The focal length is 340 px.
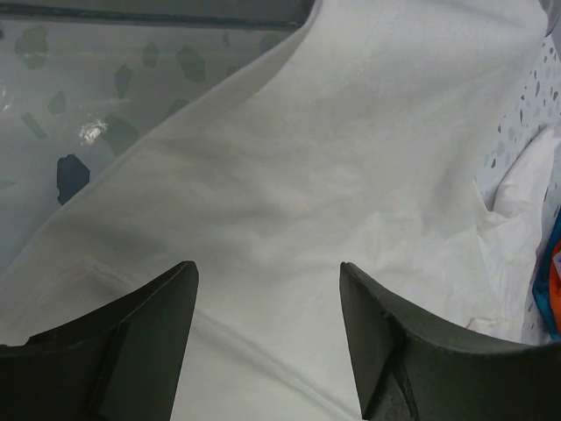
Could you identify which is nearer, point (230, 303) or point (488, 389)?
point (488, 389)

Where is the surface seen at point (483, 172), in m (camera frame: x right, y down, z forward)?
(0.222, -0.046, 0.382)

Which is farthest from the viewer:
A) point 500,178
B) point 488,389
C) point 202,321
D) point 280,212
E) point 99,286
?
point 500,178

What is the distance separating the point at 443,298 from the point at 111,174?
0.343 m

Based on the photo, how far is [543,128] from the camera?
47.7 centimetres

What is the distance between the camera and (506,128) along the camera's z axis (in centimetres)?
40.3

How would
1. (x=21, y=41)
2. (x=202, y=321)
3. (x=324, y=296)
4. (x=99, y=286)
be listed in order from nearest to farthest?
(x=21, y=41) → (x=99, y=286) → (x=202, y=321) → (x=324, y=296)

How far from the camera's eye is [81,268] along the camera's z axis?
0.150 meters

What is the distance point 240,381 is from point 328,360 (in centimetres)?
7.8

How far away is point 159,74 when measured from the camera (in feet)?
0.522

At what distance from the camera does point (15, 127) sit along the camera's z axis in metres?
0.130

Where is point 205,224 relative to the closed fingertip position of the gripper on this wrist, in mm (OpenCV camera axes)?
(-35, -18, 36)

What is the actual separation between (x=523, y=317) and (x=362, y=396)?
56.7 cm

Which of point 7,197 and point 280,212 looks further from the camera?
point 280,212

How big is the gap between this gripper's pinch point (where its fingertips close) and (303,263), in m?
0.086

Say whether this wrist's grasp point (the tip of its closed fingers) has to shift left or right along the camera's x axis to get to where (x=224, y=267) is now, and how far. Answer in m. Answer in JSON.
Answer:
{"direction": "left", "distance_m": 0.027}

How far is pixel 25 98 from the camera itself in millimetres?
131

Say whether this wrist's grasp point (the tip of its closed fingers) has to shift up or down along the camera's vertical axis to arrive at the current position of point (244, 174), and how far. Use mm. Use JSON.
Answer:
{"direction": "up", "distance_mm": 46}

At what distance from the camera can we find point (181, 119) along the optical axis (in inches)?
6.48

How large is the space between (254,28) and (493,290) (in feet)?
1.440

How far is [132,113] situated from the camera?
15.5cm

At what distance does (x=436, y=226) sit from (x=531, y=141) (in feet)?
0.821

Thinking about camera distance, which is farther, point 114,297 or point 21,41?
point 114,297

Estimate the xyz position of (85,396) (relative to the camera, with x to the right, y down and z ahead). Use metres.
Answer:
(-0.038, 0.035, 0.064)

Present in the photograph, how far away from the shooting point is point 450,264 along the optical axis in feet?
1.184

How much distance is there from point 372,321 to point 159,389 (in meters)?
0.067

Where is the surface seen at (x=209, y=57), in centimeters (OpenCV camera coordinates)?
(-3.9, -7.9, 17.3)
